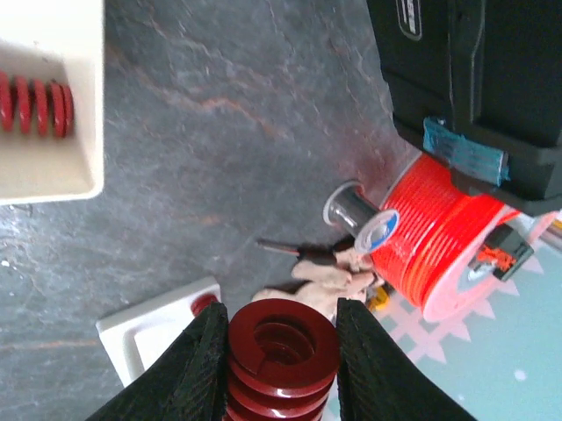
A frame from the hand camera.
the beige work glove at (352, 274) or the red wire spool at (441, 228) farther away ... the beige work glove
